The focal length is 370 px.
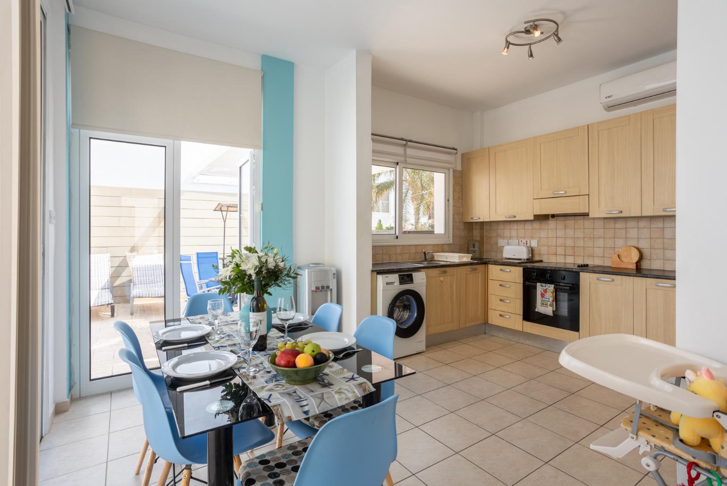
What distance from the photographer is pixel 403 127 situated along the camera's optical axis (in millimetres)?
4652

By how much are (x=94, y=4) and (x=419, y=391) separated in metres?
3.91

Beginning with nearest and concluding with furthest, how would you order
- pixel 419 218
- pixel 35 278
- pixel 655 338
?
pixel 35 278, pixel 655 338, pixel 419 218

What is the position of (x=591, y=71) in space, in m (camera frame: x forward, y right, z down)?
(4.02, 2.45, -1.84)

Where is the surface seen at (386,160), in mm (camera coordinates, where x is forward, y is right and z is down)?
(4520, 282, -995)

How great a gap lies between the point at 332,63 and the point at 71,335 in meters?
3.36

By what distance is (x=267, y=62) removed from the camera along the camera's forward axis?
3650 mm

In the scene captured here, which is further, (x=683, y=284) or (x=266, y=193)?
(x=266, y=193)

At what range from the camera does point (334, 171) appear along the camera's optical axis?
12.8 feet

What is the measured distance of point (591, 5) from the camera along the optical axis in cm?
284

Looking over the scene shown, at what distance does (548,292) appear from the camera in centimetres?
399

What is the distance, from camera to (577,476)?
2.00 meters

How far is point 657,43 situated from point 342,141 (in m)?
3.03

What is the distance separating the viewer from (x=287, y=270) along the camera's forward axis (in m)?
1.87

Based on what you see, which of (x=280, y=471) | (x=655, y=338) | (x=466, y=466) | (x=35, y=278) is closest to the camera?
(x=35, y=278)

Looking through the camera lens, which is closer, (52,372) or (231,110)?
(52,372)

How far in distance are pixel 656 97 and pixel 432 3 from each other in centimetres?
237

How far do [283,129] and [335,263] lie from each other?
1441mm

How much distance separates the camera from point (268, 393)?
1.31 metres

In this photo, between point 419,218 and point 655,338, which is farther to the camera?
point 419,218

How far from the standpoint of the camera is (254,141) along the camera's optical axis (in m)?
3.60

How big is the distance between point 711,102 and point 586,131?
289cm

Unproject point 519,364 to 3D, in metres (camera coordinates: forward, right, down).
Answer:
(3.73, 1.56, 1.21)
